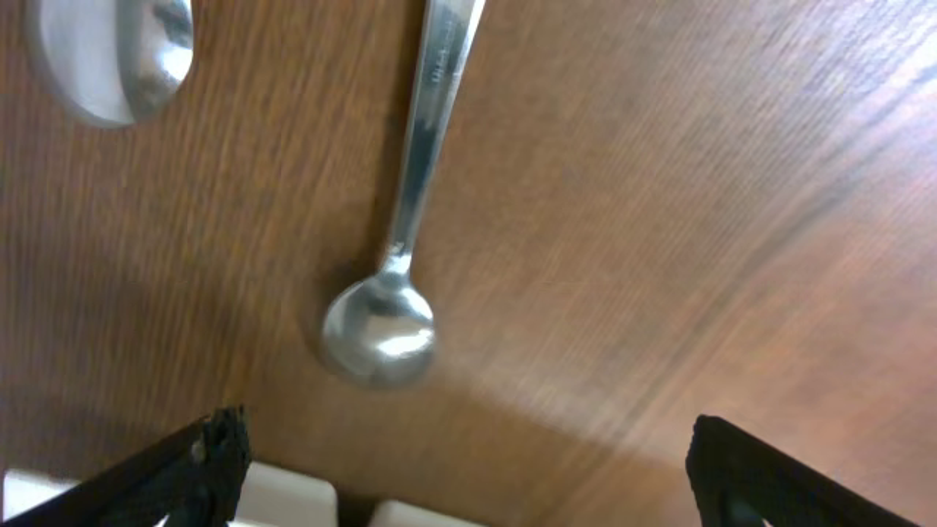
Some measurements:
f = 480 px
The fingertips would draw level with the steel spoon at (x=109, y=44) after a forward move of 78 mm.
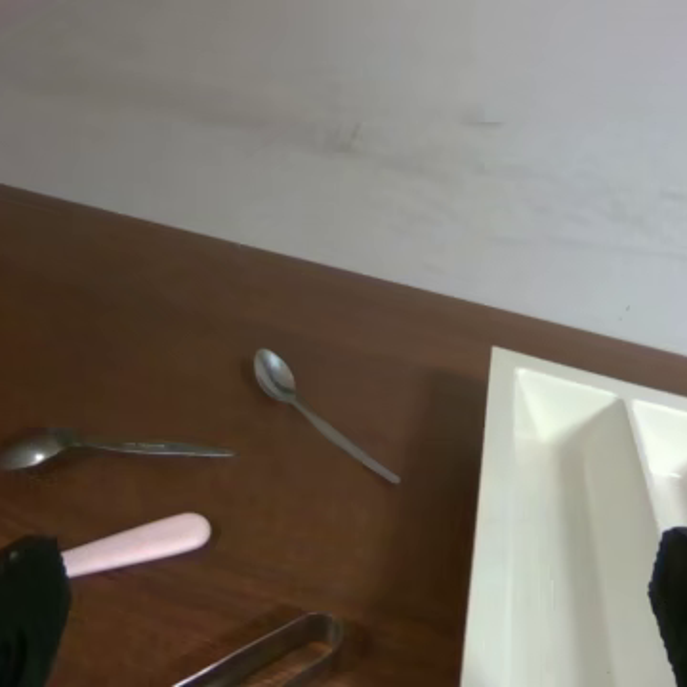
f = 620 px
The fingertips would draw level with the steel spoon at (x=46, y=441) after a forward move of 211 mm.
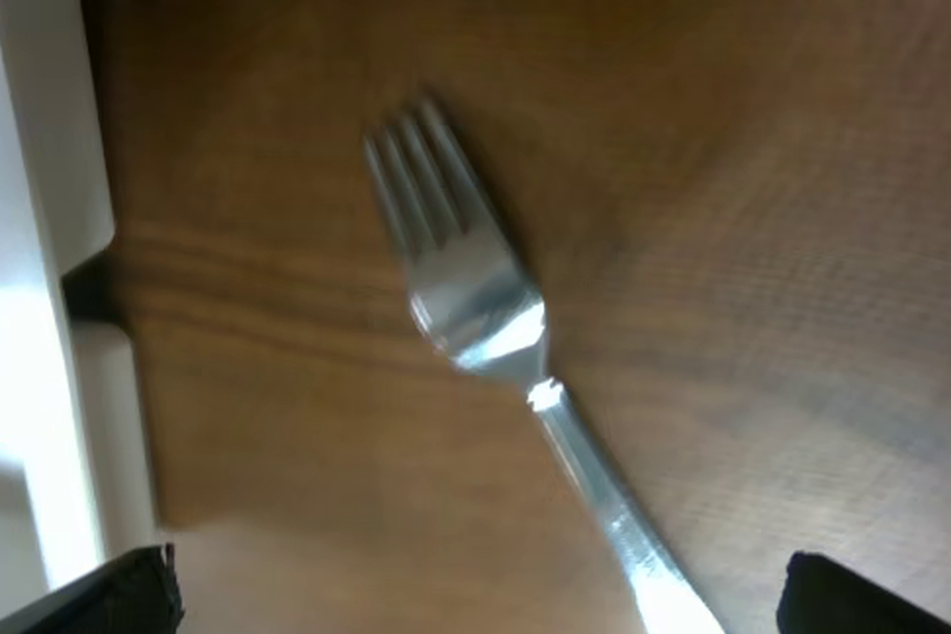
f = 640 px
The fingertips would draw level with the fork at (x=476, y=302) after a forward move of 72 mm.
